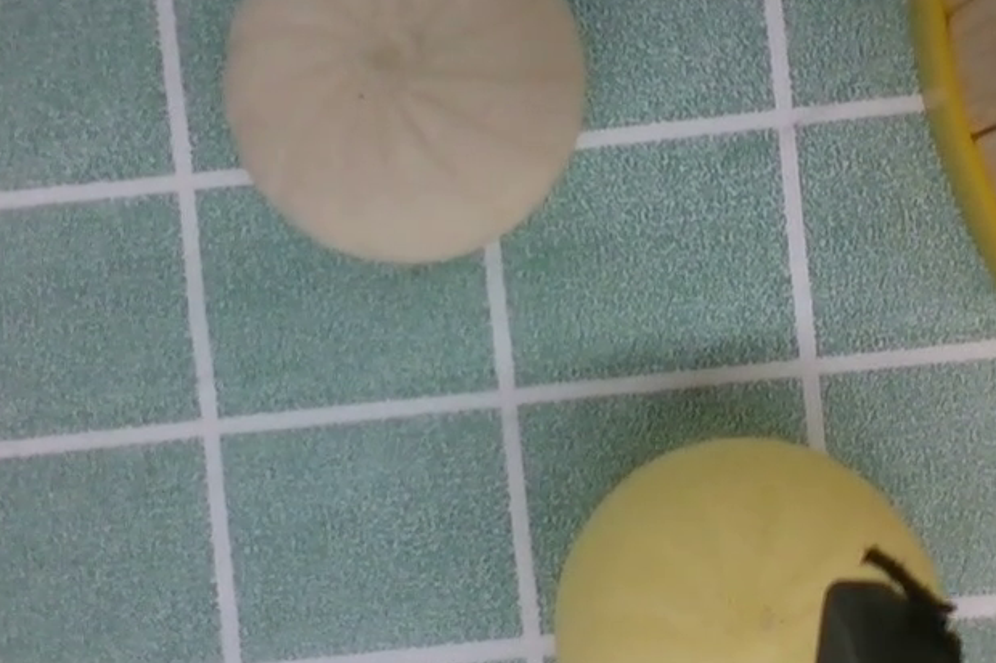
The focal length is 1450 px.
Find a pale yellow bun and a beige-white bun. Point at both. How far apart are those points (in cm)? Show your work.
Pale yellow bun: pixel (712, 631), depth ~ 18.7 cm
Beige-white bun: pixel (404, 81), depth ~ 19.0 cm
Offset in the image plane ~ 8.2 cm
Depth offset = 19.0 - 18.7 = 0.3 cm
Straight-line distance = sqrt(offset in the image plane**2 + depth offset**2) = sqrt(8.2**2 + 0.3**2) = 8.2 cm
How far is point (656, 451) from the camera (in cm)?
22.1
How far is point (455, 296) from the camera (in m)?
0.221
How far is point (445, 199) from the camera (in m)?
0.194
